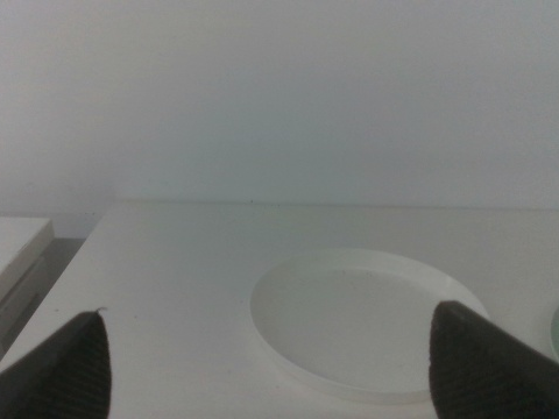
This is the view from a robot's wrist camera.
> Taking the spot at pixel (469, 317) as the closer one, how much farther is the white bowl at pixel (363, 332)? I need it in metres. Format: JSON
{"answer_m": 0.308}
> From the camera's point of view, which is nearer: the spot at pixel (72, 156) or the spot at pixel (306, 389)? Format: JSON
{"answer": "spot at pixel (306, 389)"}
> I'm trying to figure out how much farther back the spot at pixel (344, 219) is than the spot at pixel (227, 321). Any idea? I need it in metres. Format: JSON
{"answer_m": 0.180}
